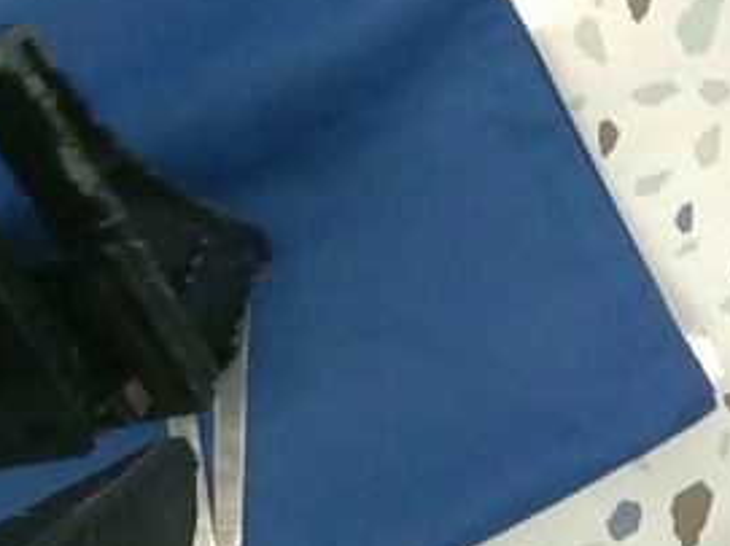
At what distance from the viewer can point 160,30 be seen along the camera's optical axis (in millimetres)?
368

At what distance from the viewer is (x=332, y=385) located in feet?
1.239

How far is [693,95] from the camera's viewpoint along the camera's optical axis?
37.5cm

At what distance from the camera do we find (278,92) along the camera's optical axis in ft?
1.158

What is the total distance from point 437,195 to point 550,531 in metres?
0.131

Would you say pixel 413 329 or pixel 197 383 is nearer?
pixel 197 383

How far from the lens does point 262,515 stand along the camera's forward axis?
380 millimetres

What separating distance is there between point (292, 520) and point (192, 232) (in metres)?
0.119

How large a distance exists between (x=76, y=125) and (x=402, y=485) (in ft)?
0.576

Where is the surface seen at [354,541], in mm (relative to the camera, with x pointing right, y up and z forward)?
(-3, -96, 378)

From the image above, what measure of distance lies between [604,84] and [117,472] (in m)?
0.286

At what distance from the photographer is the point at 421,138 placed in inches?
14.65

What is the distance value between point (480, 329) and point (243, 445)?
0.305ft

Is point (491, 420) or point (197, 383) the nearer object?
point (197, 383)

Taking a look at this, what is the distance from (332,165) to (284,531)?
5.13 inches

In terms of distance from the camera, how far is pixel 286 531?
0.379 meters

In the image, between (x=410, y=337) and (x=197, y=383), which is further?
(x=410, y=337)

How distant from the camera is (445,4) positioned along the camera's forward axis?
1.149 feet

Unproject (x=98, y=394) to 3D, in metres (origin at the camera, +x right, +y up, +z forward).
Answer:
(-0.066, -0.031, 0.274)

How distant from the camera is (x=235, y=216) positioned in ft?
1.227

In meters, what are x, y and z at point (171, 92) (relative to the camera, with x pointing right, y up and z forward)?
(-0.061, 0.058, 0.359)
